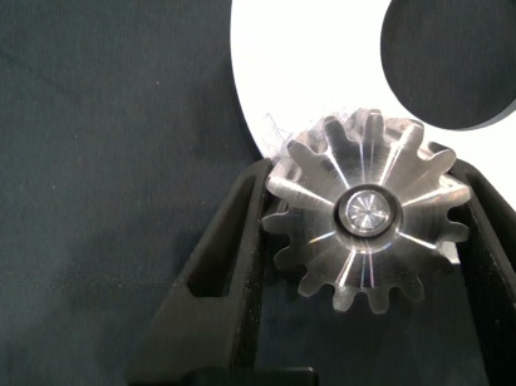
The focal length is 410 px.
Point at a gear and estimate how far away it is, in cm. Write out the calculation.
Pixel: (367, 188)
Endpoints: (361, 291), (373, 111)
Apparent span = √((373 − 361)² + (291 − 111)²) = 180 px
Physical span ≈ 4.3 cm
Distance = focal length × physical span / apparent span = 410 × 4.3 / 180 = 9.8 cm
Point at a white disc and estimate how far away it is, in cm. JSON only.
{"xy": [308, 10], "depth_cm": 11.5}
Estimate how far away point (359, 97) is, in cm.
12.1
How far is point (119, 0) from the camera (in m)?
0.12
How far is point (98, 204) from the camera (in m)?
0.14
